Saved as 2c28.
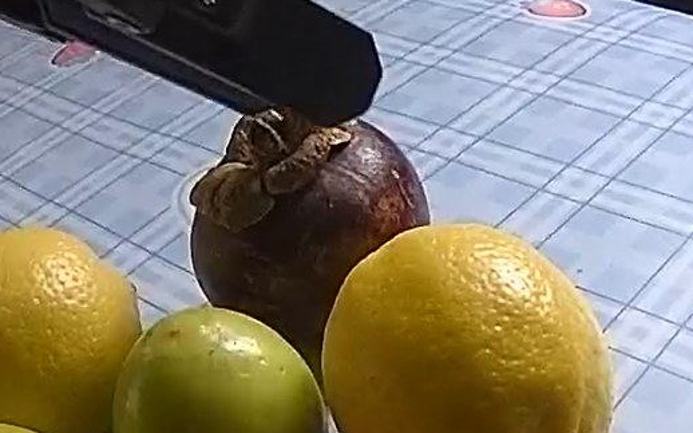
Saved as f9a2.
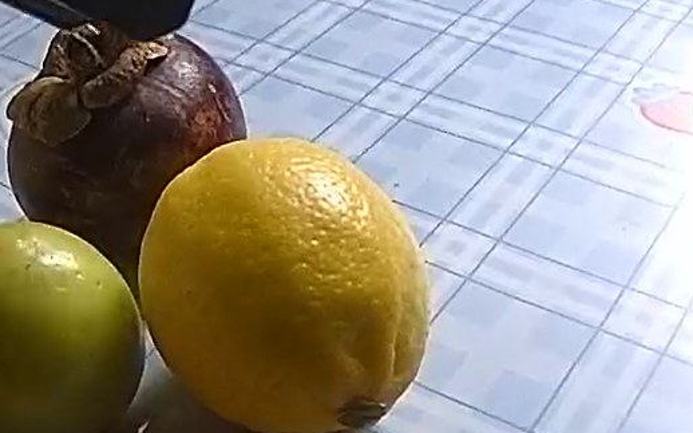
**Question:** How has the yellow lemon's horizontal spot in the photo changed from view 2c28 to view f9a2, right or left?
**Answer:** Left.

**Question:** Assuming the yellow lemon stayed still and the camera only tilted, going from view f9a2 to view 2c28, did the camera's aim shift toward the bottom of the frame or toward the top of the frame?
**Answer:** Toward the top of the frame.

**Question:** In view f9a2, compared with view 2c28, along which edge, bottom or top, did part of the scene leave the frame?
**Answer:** Top.

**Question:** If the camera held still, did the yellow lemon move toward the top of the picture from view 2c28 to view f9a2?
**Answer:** Yes.

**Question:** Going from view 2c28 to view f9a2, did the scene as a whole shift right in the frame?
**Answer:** No.

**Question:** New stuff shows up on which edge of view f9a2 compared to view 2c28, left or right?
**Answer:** Right.

